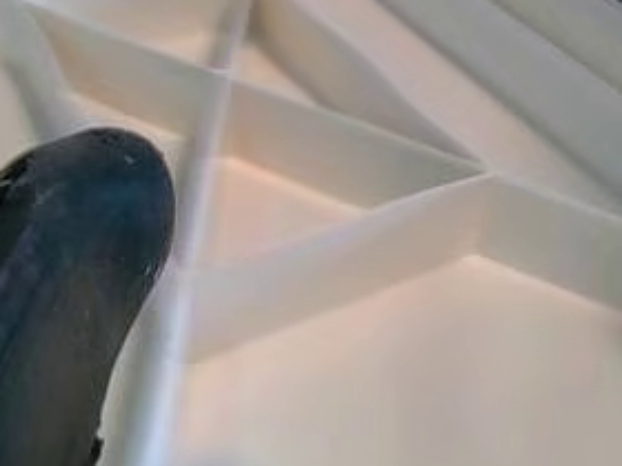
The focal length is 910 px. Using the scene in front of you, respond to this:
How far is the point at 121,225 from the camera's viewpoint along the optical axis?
0.291ft

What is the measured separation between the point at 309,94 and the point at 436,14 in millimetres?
76

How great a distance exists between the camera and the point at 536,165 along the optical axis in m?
0.31

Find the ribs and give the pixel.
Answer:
[358, 225]

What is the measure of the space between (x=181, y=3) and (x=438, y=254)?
0.573 ft

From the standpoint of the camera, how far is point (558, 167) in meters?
0.30

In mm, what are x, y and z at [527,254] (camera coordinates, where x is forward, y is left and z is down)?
(271, -65, 6)

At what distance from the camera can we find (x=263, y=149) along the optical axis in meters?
0.31

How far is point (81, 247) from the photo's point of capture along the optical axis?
0.08 meters

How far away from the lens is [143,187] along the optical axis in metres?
0.10

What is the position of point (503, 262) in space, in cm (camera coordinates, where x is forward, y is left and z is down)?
(27.4, -5.8, 0.9)

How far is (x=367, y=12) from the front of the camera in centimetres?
38.8

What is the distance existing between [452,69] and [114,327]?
0.28m

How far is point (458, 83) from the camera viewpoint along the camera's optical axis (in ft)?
1.14
